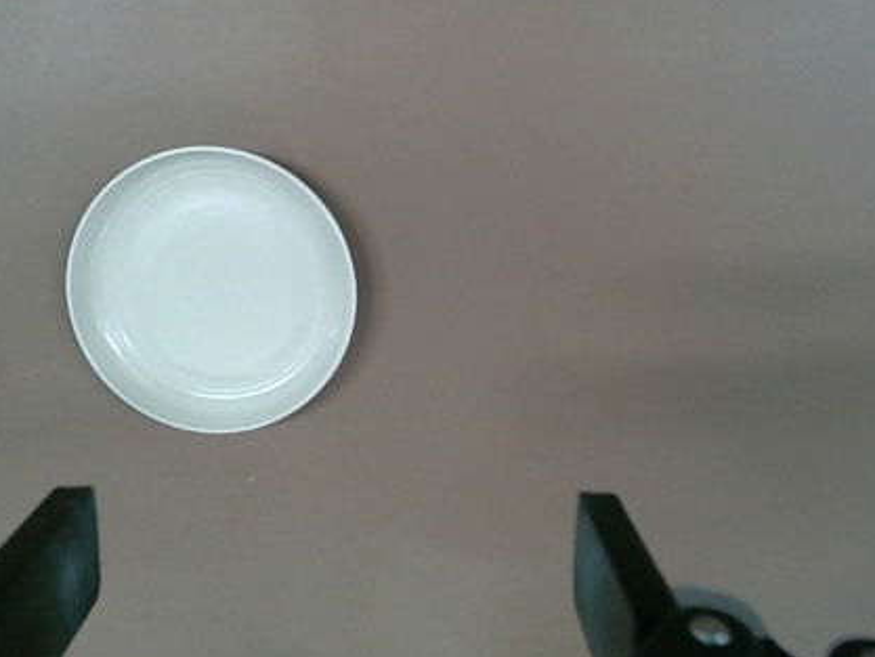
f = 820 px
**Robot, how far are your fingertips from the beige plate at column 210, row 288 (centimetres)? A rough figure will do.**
Looks like 42 centimetres.

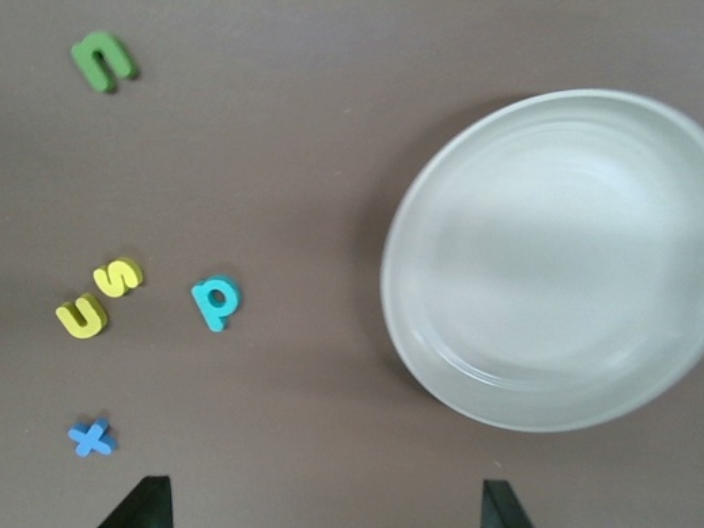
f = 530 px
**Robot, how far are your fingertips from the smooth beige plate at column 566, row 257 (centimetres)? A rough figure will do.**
Looks like 21 centimetres.

